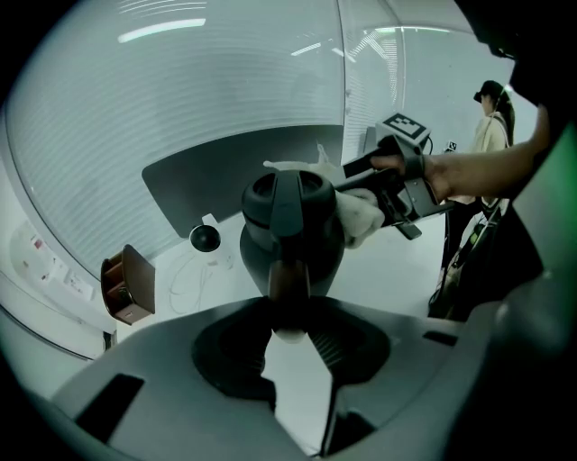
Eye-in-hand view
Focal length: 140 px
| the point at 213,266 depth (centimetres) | 28.6 |
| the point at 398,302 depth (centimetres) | 22.3 |
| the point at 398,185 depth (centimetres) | 14.6 |
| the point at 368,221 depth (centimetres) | 13.4 |
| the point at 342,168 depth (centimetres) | 16.3 |
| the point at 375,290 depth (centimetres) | 25.1 |
